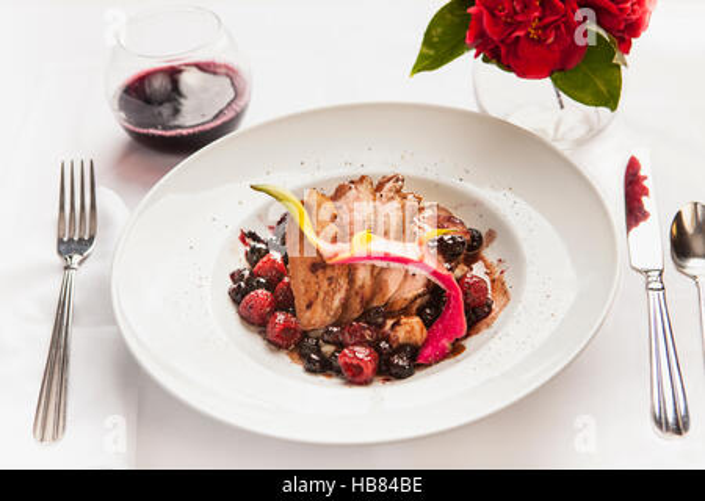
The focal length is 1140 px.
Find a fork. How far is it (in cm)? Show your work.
Pixel: (65, 310)
Endpoints: (46, 439), (90, 160)
Apparent size = √((90 − 46)² + (439 − 160)²) = 282 px
Physical size ≈ 16.3 cm
Depth = focal length × physical size / apparent size = 1140 × 16.3 / 282 = 65.9 cm
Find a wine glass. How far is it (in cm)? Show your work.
Pixel: (177, 79)
Endpoints: (141, 13), (210, 141)
Apparent size = √((210 − 141)² + (141 − 13)²) = 145 px
Physical size ≈ 9.9 cm
Depth = focal length × physical size / apparent size = 1140 × 9.9 / 145 = 77.8 cm
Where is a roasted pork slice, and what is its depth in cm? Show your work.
Pixel: (361, 279)
Endpoints: (298, 317), (415, 194)
Apparent size = √((415 − 298)² + (317 − 194)²) = 170 px
Physical size ≈ 10.1 cm
Depth = focal length × physical size / apparent size = 1140 × 10.1 / 170 = 67.7 cm
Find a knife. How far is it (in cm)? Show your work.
Pixel: (655, 291)
Endpoints: (633, 157), (674, 432)
Apparent size = √((674 − 633)² + (432 − 157)²) = 278 px
Physical size ≈ 16.2 cm
Depth = focal length × physical size / apparent size = 1140 × 16.2 / 278 = 66.4 cm
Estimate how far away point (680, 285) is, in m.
0.684
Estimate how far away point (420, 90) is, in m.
0.843
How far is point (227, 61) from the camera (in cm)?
77.8
